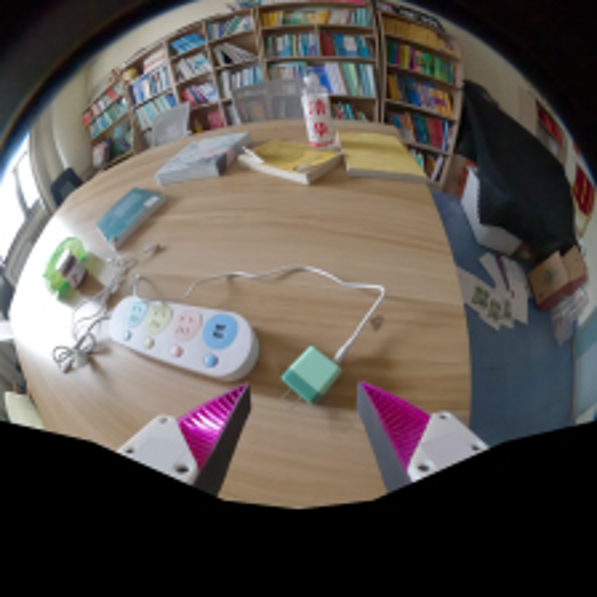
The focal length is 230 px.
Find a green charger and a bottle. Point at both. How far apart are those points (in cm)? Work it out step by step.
Green charger: at (313, 374), depth ≈ 20.4 cm
Bottle: at (318, 113), depth ≈ 38.6 cm
Offset across the image ≈ 47.2 cm
Depth offset = 38.6 - 20.4 = 18.2 cm
Total distance = √(offset across the image² + depth offset²) = √(47.2² + 18.2²) = 50.6 cm
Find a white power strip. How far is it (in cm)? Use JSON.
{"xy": [179, 334], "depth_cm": 23.3}
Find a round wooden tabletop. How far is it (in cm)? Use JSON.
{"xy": [401, 254], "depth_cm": 30.4}
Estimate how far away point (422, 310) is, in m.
0.258
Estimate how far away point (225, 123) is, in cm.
140.4
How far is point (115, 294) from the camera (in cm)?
31.5
